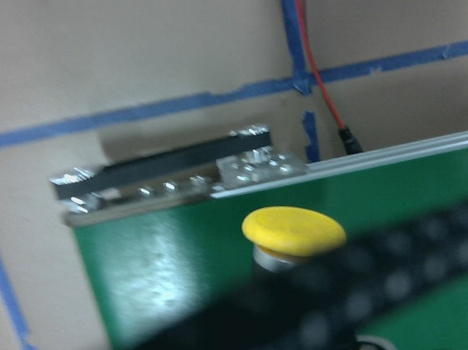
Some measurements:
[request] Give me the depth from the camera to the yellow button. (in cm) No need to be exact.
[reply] 17 centimetres
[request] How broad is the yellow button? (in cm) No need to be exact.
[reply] 4 centimetres
